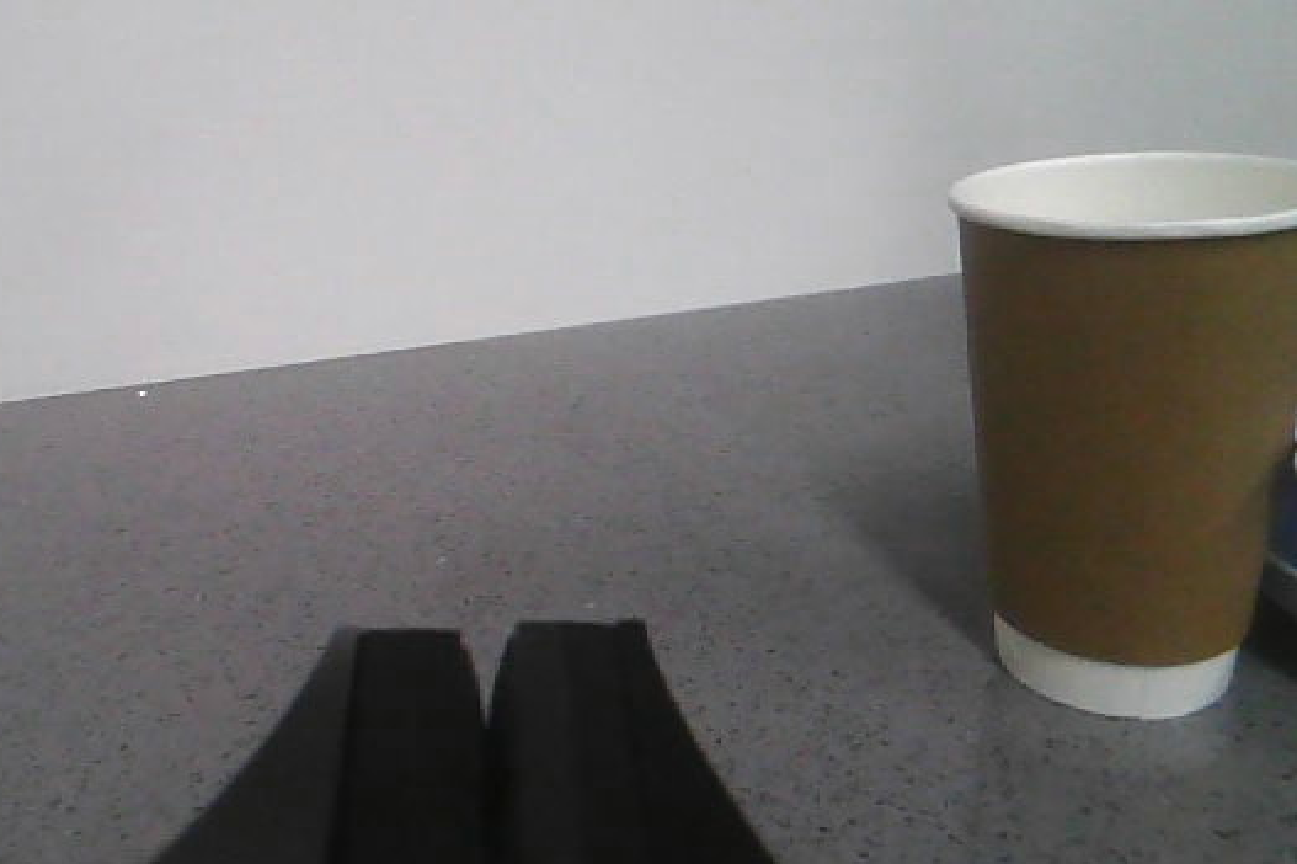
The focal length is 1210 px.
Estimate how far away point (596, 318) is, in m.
0.71
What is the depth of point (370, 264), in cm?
68.4
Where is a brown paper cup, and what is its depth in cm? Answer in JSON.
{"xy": [1130, 279], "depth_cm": 26.8}
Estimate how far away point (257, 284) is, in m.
0.68
